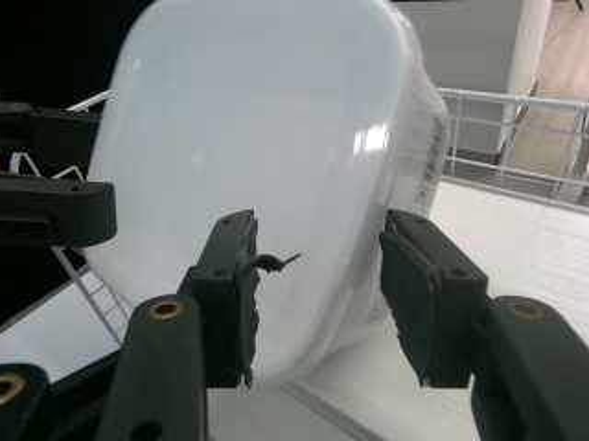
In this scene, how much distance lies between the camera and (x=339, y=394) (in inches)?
5.55

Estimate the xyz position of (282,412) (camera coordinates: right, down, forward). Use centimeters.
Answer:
(-1.0, 15.7, 32.7)

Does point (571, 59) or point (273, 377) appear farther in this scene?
point (571, 59)

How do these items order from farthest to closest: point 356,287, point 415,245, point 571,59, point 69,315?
1. point 571,59
2. point 69,315
3. point 356,287
4. point 415,245

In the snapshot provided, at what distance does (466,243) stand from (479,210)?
0.088ft

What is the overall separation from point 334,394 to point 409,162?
0.084 metres

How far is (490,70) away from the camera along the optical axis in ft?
4.651

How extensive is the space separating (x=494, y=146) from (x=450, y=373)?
176.1cm

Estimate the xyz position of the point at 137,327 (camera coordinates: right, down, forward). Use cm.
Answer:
(-2.6, 1.7, 6.4)

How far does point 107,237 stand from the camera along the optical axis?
145 millimetres

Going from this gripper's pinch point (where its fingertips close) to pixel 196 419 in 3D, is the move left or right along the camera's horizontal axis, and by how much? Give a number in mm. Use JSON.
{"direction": "left", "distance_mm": 18}

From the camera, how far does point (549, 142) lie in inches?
68.09

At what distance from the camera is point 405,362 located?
147mm

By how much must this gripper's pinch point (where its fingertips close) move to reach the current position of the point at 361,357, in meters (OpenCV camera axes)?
(0.019, 0.045, 0.039)

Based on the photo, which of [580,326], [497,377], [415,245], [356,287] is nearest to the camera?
[497,377]

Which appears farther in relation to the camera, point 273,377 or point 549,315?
point 273,377

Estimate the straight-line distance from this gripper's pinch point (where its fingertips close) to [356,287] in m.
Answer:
0.017

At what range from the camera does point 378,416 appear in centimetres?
13.3

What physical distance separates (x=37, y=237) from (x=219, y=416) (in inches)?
10.50

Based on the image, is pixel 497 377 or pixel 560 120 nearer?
pixel 497 377

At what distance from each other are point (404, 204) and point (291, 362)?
2.40 inches

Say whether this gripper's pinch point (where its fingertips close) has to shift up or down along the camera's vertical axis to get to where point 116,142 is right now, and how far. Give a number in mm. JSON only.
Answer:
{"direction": "up", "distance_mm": 43}

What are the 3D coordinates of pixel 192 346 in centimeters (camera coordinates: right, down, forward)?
(-1.5, 1.9, 6.0)

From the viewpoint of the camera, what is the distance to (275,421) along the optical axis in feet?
1.058

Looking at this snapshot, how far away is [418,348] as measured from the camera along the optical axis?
0.083 metres

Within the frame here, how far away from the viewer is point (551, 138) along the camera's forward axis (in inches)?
68.92

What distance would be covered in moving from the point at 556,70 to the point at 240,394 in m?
2.545
